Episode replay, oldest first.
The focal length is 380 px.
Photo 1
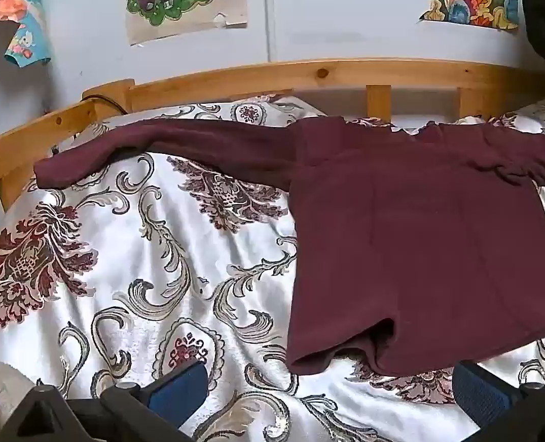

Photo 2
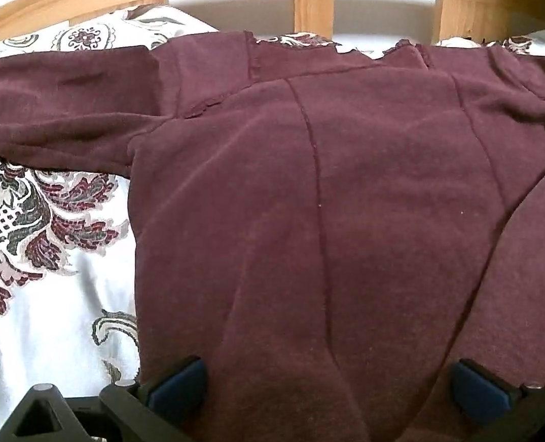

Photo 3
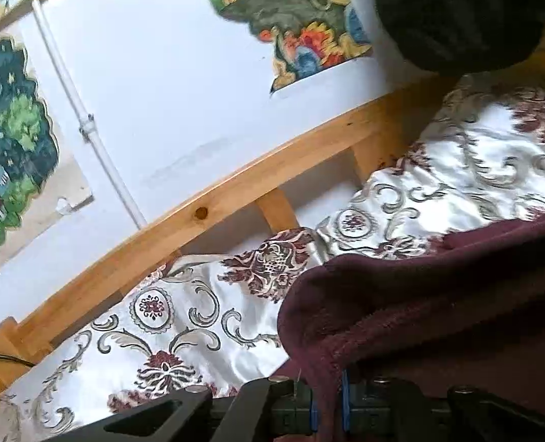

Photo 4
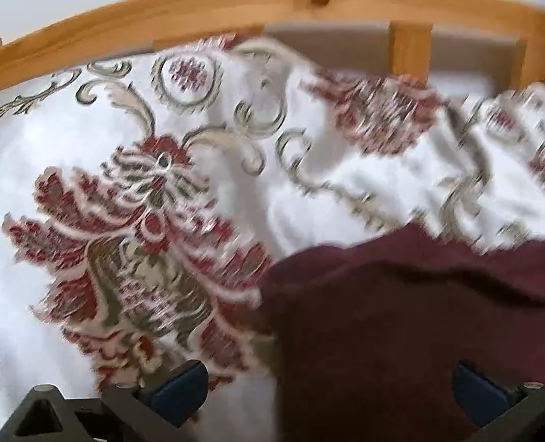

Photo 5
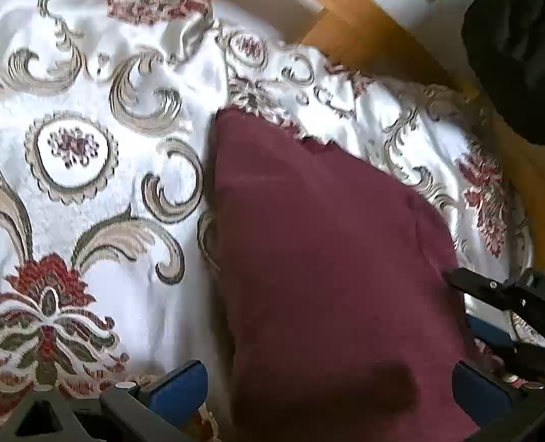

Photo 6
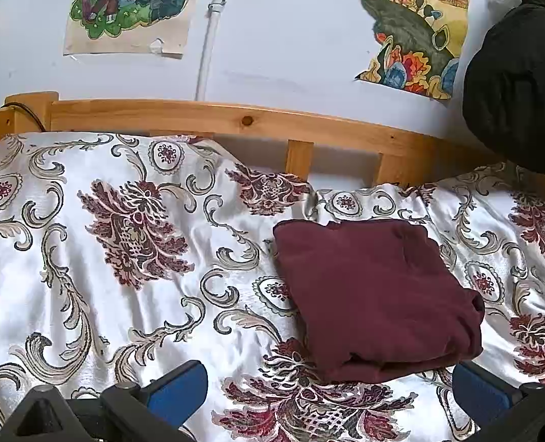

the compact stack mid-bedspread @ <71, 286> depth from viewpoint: 33.5 centimetres
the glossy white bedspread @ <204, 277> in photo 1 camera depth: 39.0 centimetres
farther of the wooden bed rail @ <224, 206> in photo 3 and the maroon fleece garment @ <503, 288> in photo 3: the wooden bed rail
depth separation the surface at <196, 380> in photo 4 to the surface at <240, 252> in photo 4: 11.2 centimetres
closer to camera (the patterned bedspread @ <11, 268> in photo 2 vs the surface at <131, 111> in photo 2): the patterned bedspread @ <11, 268> in photo 2
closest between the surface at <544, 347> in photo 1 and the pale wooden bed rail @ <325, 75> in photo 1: the surface at <544, 347> in photo 1
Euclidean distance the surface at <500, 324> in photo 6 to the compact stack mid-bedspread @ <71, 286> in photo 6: 52.1 centimetres
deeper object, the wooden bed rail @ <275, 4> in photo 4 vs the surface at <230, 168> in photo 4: the wooden bed rail @ <275, 4> in photo 4
